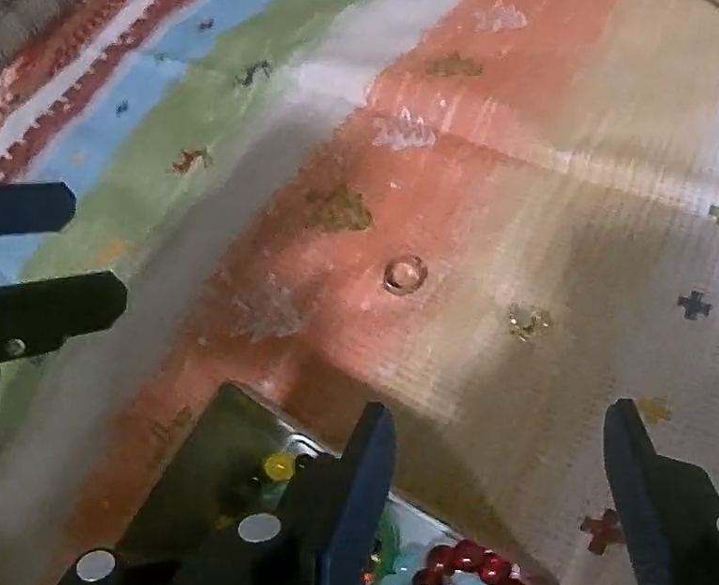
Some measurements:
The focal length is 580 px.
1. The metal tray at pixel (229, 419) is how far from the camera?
22.0 centimeters
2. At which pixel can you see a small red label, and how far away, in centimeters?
not in this picture
